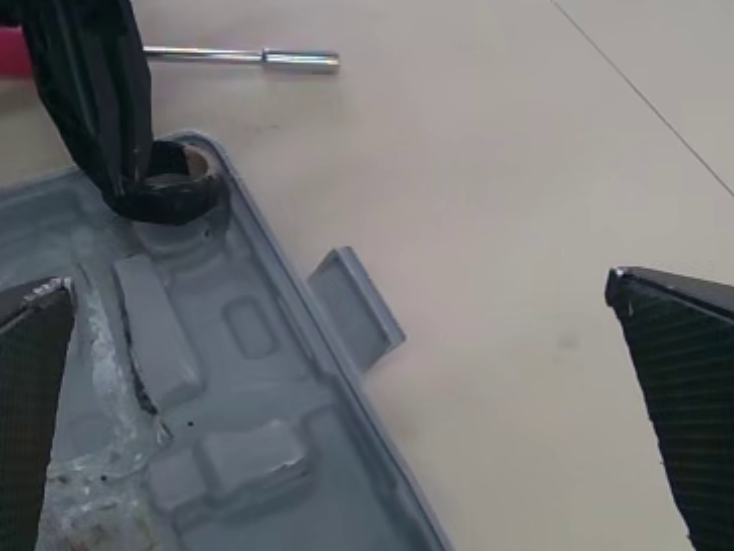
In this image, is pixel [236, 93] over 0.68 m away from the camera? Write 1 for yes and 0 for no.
0
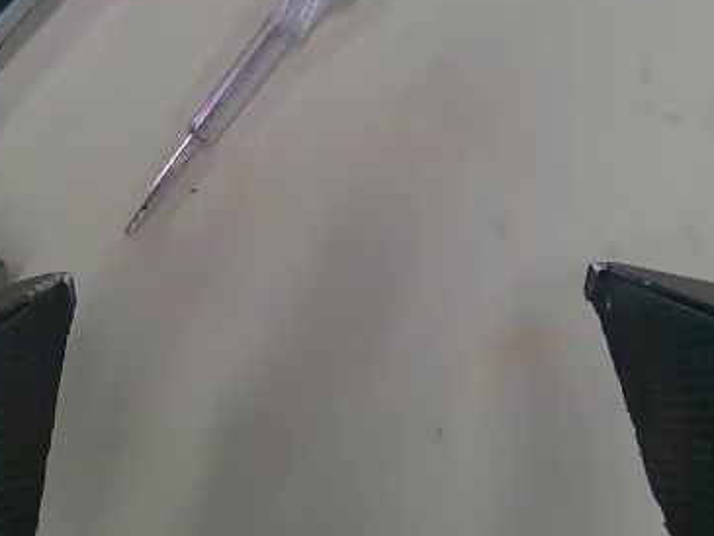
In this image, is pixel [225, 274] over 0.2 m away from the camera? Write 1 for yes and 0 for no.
0
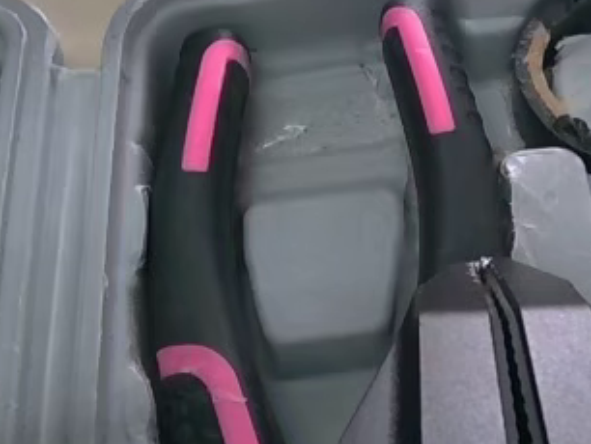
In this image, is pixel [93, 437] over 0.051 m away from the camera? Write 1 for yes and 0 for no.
1
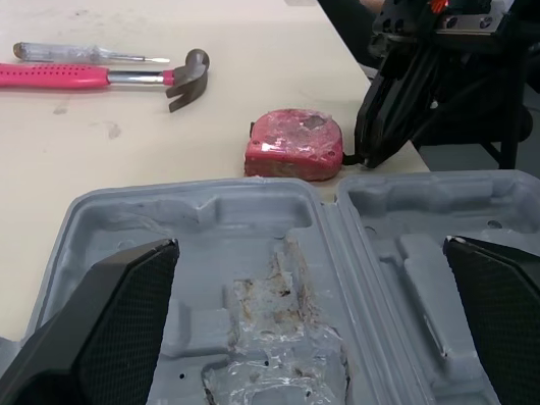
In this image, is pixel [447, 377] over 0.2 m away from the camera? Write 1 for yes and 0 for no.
0
